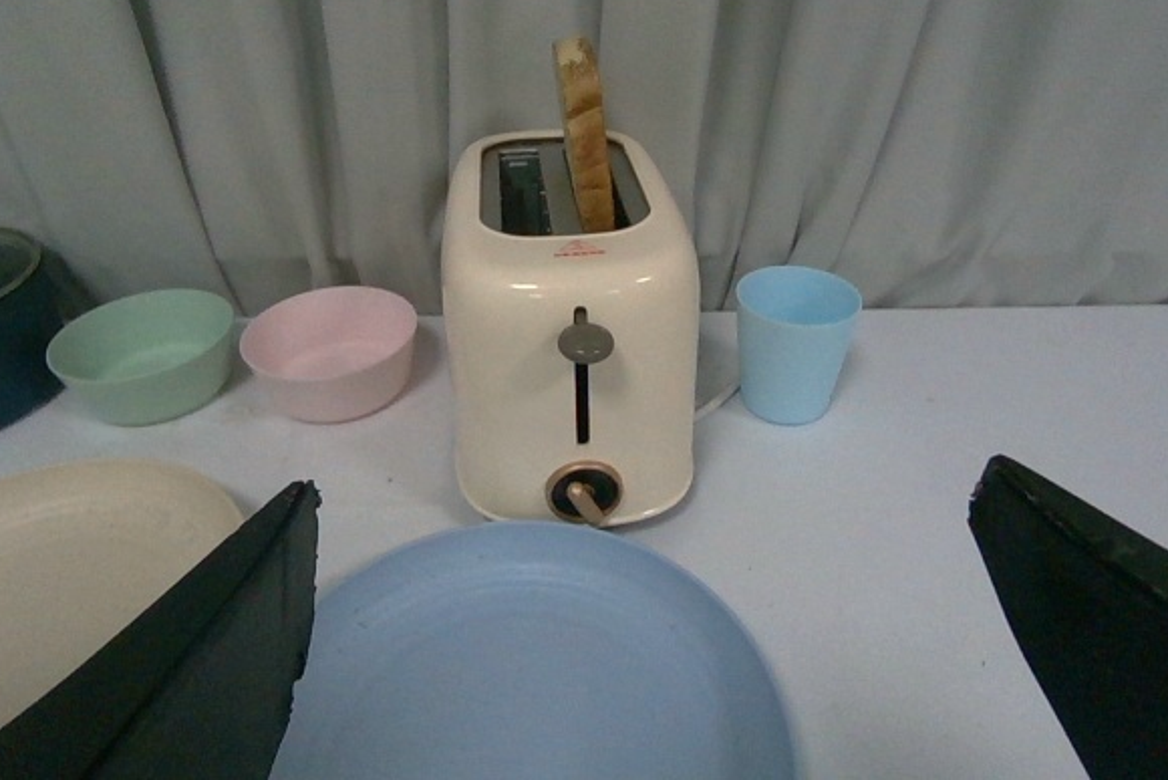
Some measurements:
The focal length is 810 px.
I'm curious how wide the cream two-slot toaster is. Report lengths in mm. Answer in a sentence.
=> The width across the cream two-slot toaster works out to 123 mm.
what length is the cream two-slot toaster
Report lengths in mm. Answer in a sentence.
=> Along its longest axis, the cream two-slot toaster measures 183 mm.
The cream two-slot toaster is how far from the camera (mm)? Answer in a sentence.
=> Measured from the camera, the cream two-slot toaster is 358 mm away.
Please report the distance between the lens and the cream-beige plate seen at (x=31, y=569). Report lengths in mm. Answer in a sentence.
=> The cream-beige plate seen at (x=31, y=569) sits 428 mm from the camera.
